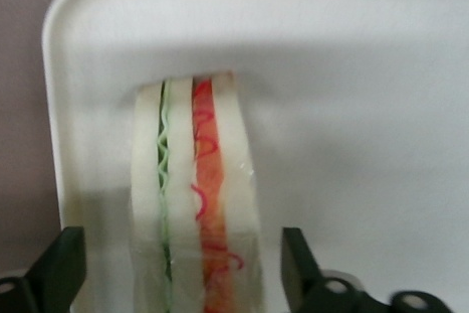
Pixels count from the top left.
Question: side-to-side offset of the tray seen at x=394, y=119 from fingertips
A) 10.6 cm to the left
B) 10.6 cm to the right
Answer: B

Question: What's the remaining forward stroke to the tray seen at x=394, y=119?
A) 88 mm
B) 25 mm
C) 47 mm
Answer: C

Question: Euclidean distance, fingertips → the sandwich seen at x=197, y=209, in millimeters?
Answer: 19 mm

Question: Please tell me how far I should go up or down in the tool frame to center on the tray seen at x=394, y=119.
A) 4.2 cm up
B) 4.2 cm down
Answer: A

